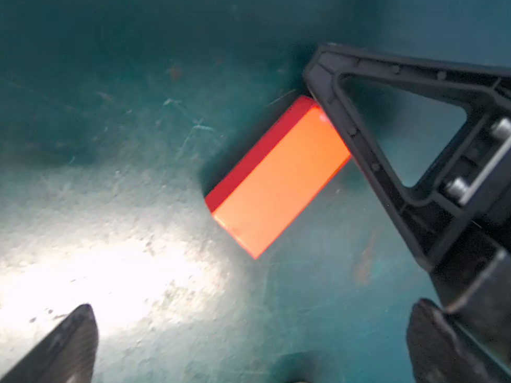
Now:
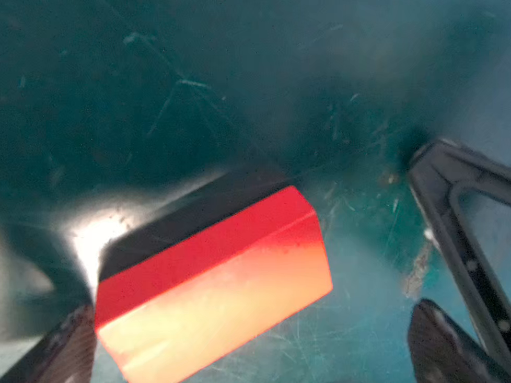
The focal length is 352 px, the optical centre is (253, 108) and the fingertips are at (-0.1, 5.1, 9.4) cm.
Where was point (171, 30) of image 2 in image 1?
[190, 96]
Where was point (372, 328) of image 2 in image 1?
[335, 307]
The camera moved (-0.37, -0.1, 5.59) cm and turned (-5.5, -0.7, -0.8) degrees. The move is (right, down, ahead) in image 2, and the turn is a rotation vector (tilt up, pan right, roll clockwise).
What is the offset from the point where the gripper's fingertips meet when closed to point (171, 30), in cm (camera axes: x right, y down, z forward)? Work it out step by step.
In image 1: (190, 96)
Lens distortion: small
Without the rotation = (190, 96) rotated by (5.5, 0.7, 0.8) degrees = (194, 61)
Parallax in y = 61 - 30 = 31 px
Pixels from centre = 61 - 108 = -47 px
Depth = (focal length * move down - pixels from centre * move ahead) / parallax = (352 * (-0.1) - (-47) * 5.59) / 31 = (-35.2 - (-262.73)) / 31 = 227.53 / 31 = 7.3 cm
Right of the camera = (x - centre x) * depth / focal length = (171 - 253) * 7.3 / 352 = -1.7 cm
Down from the camera = (y - centre y) * depth / focal length = (30 - 108) * 7.3 / 352 = -1.6 cm
Offset = (right, down, depth) - fingertips = (-1.7, -1.6, 7.3) - (-0.1, 5.1, 9.4) = (-1.6, -6.7, -2.1) cm
Would closing now pinch that exact spot? no
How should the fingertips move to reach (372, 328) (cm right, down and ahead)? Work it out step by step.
In image 1: (335, 307)
Lens distortion: small
Without the rotation = (335, 307) rotated by (5.5, 0.7, 0.8) degrees = (333, 266)
Parallax in y = 266 - 328 = -62 px
Pixels from centre = 266 - 108 = 158 px
Depth = (focal length * move down - pixels from centre * move ahead) / parallax = (352 * (-0.1) - 158 * 5.59) / (-62) = (-35.2 - 883.22) / (-62) = -918.42 / (-62) = 14.8 cm
Right of the camera: about 5.0 cm
Down from the camera: about 8.6 cm
Offset = (right, down, depth) - fingertips = (5.0, 8.6, 14.8) - (-0.1, 5.1, 9.4) = (5.1, 3.5, 5.4) cm
Would closing now pinch that exact spot? no
